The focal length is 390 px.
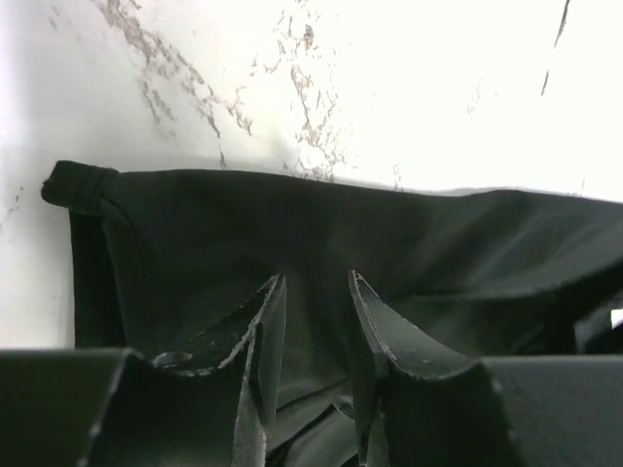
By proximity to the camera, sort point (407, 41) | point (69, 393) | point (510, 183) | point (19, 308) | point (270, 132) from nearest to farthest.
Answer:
point (69, 393) < point (19, 308) < point (270, 132) < point (407, 41) < point (510, 183)

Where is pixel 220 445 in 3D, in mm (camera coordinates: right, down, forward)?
(-15, 34, 62)

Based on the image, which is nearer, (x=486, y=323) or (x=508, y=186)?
(x=486, y=323)

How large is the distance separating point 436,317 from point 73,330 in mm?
159

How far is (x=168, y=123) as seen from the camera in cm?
12.5

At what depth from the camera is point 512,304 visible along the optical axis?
7.13 inches

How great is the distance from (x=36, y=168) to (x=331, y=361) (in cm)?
14.3

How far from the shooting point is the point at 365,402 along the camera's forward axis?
86mm

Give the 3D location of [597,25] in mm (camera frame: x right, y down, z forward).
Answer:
(196, -143, 263)

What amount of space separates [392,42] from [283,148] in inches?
2.72

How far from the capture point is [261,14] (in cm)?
13.2

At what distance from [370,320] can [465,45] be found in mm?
163

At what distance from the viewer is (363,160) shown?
17.7 centimetres

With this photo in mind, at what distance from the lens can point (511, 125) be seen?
23.9cm

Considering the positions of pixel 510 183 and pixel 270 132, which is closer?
pixel 270 132

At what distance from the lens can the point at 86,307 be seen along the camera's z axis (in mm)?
125

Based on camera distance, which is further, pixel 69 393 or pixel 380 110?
pixel 380 110

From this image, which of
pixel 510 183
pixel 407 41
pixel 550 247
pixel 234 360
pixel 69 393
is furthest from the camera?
pixel 550 247

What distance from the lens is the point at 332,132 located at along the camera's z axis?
16.3 cm

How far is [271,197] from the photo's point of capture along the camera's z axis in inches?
5.99

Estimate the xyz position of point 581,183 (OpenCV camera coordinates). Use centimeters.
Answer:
(23.0, -4.3, 32.7)

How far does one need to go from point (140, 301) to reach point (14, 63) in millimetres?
76

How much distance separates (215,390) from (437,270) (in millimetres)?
191
